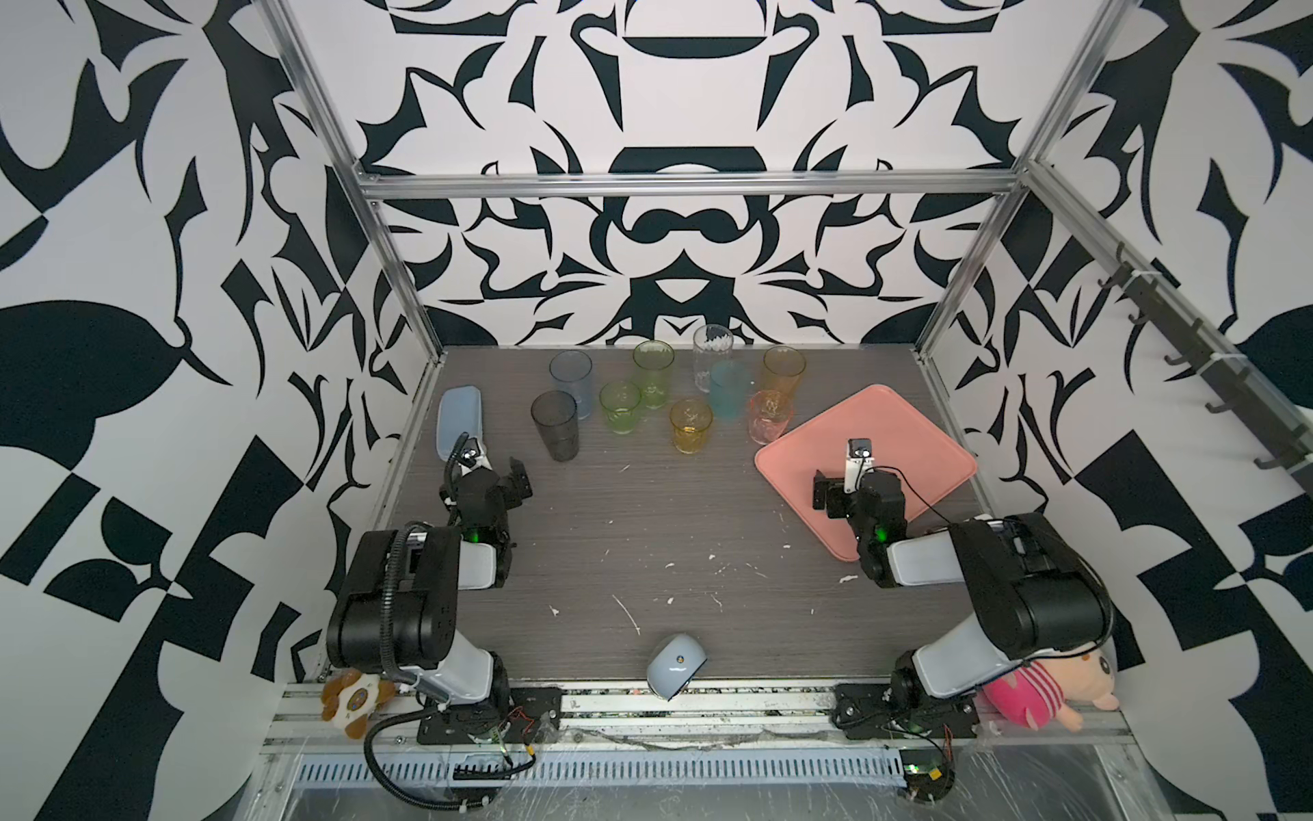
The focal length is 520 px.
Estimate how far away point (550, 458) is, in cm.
104.2
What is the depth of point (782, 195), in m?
1.006
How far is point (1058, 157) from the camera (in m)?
0.896
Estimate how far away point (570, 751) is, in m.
0.726
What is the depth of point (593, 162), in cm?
94.9
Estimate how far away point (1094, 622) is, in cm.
46.4
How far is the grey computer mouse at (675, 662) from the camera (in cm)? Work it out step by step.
Opposite edges: (657, 644), (693, 679)
Real size ≈ 6.6 cm
Size in pixels = √((693 − 657)² + (679 − 644)²) = 50 px
Distance from the camera = focal length × real size / size in pixels = 520 × 6.6 / 50 = 68.6 cm
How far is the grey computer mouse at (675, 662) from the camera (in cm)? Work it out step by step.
Opposite edges: (650, 686), (700, 637)
Real size ≈ 9.5 cm
Size in pixels = √((700 − 650)² + (686 − 637)²) = 70 px
Distance from the camera = focal length × real size / size in pixels = 520 × 9.5 / 70 = 70.6 cm
